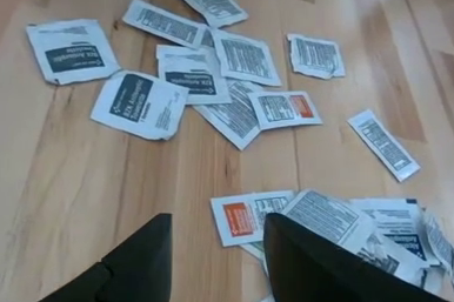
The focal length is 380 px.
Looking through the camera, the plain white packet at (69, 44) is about 271mm away.
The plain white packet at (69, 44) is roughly 52mm across.
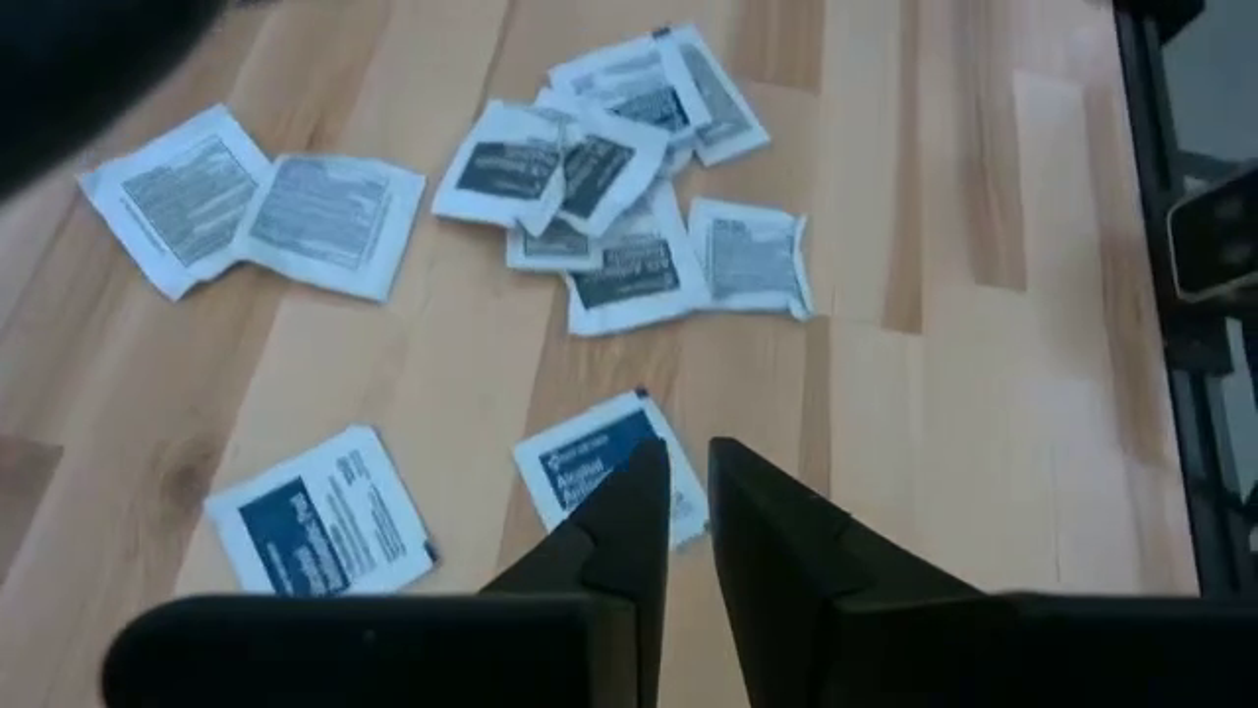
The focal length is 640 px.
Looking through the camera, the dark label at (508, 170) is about 219mm away.
